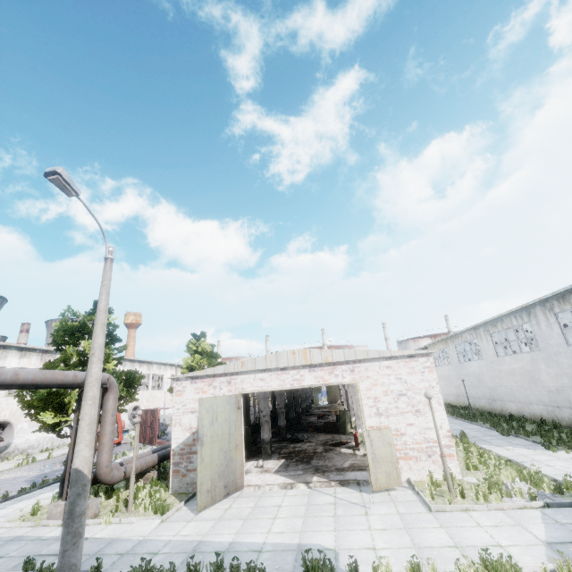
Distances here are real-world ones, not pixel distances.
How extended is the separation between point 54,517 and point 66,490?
0.86 metres

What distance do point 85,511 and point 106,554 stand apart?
2272 mm

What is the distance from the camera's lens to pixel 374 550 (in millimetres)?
7262

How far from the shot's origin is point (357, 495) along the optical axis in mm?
10805

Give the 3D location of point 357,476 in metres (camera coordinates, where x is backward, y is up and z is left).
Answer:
(-12.58, -8.39, -3.16)

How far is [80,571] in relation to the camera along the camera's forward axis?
725 centimetres

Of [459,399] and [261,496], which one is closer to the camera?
[261,496]

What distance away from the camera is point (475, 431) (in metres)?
20.2

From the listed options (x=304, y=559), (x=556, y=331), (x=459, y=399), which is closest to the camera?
(x=304, y=559)

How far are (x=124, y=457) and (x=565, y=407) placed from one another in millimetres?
30875

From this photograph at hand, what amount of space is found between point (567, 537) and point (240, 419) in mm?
11063

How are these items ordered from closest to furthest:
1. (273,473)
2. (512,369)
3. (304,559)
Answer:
(304,559) < (273,473) < (512,369)

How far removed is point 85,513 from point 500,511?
38.2 ft

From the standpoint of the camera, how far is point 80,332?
14.8 metres

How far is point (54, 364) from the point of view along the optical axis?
1305 cm

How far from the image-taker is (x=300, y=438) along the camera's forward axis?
2244 cm

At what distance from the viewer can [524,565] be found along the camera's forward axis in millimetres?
6004

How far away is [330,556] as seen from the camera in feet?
23.5

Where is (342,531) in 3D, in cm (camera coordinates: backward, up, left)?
(-831, -713, -165)

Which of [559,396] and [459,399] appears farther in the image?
[459,399]

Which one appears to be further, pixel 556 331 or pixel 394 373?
pixel 556 331

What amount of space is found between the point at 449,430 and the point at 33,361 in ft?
119

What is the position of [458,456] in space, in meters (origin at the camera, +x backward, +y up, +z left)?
(-14.61, -8.70, -8.83)
